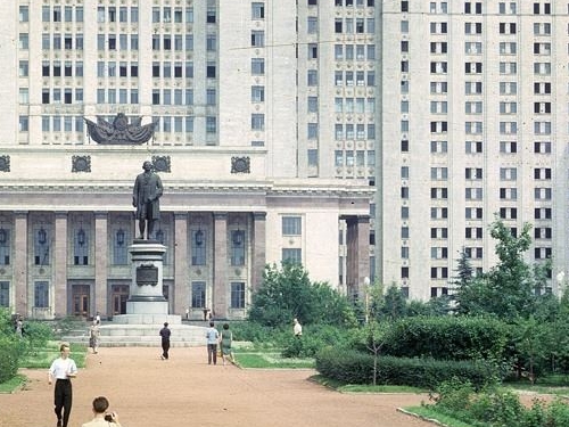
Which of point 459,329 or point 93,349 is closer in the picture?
point 459,329

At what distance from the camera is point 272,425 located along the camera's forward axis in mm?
33731

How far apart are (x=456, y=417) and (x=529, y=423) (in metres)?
3.90

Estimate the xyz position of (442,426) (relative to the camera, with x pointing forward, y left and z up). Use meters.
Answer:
(32.64, -3.66, -4.95)

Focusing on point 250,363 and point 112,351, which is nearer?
point 250,363

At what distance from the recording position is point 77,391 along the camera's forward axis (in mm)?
44070

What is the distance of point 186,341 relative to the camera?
261 ft

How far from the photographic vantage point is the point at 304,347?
65.8 m

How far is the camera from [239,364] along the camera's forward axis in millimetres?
59426

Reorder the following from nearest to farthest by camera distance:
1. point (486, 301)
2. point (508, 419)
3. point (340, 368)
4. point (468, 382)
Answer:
point (508, 419)
point (468, 382)
point (340, 368)
point (486, 301)

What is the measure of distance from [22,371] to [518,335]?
1927 cm

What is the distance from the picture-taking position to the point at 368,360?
4534 cm

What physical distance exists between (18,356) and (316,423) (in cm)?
2224

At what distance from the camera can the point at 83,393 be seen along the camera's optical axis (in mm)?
43114

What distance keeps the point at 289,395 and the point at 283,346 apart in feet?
97.5

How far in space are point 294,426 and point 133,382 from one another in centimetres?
1614

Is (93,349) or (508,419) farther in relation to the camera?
(93,349)

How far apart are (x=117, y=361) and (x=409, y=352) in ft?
62.1

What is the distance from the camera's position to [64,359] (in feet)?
103

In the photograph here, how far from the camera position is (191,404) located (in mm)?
39730

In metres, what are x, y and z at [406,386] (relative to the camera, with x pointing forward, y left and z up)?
(44.66, -3.89, -5.50)

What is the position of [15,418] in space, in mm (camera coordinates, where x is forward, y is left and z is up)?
(34621, 6711, -5111)

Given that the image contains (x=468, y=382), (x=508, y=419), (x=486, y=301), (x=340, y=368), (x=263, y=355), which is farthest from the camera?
(x=263, y=355)
